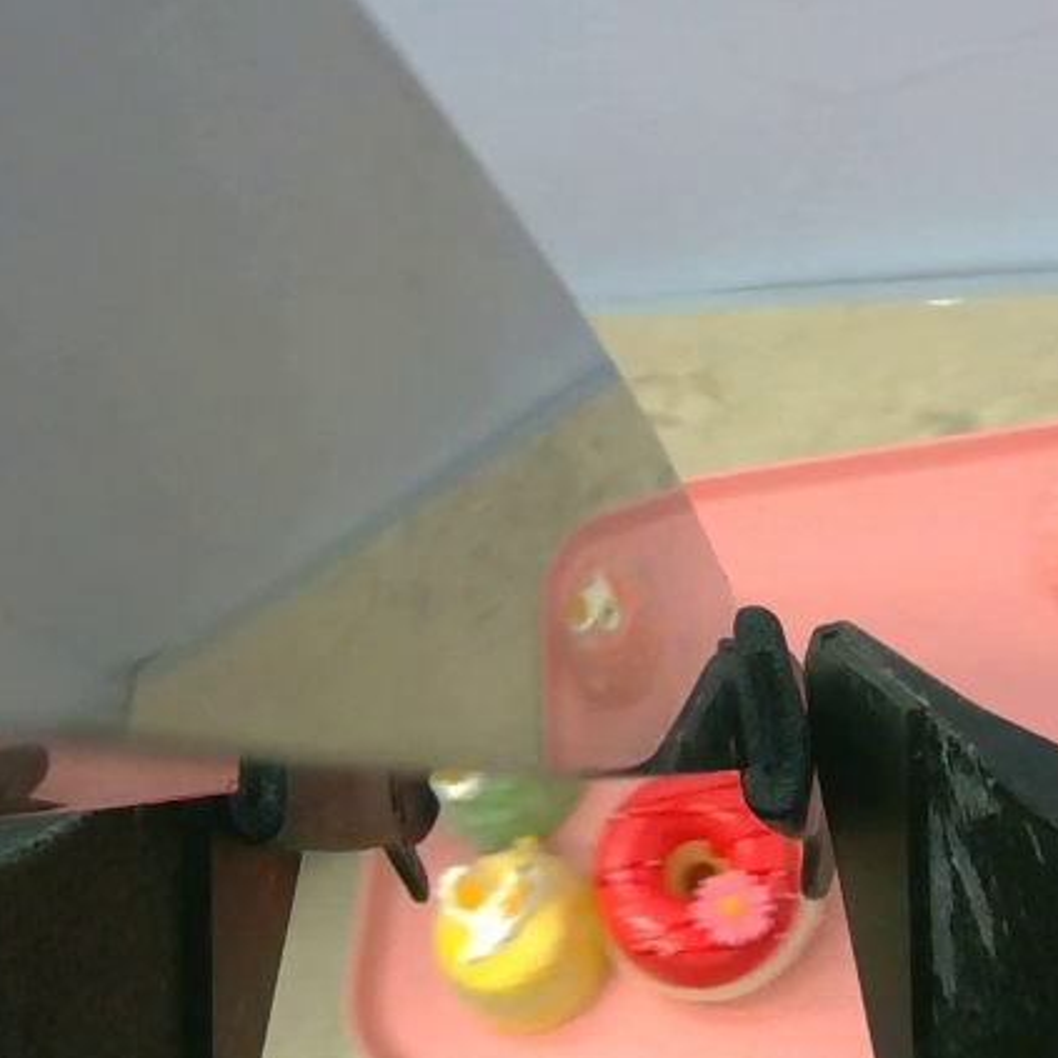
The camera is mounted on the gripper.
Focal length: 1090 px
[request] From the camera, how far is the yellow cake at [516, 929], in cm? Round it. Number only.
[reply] 32
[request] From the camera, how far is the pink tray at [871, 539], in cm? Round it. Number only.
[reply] 40
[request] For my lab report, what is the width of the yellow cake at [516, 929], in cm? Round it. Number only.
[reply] 5
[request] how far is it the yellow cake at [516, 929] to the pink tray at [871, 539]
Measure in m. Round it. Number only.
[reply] 0.19
